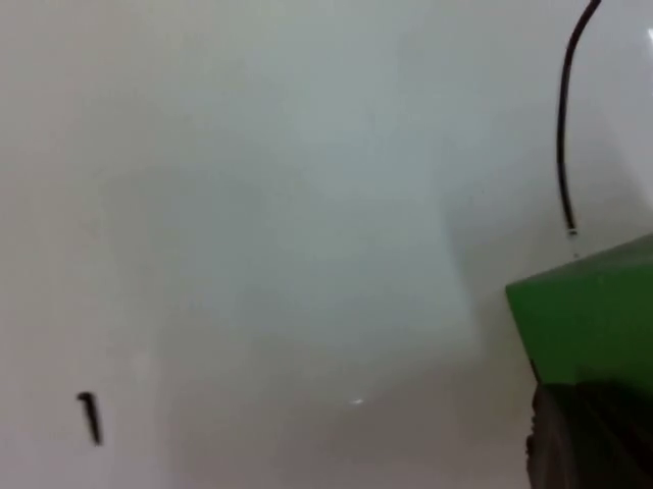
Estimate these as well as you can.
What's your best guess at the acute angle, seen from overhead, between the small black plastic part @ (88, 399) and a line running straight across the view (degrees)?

~69°

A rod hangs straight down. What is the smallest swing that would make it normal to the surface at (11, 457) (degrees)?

~0°

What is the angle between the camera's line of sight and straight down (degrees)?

~17°

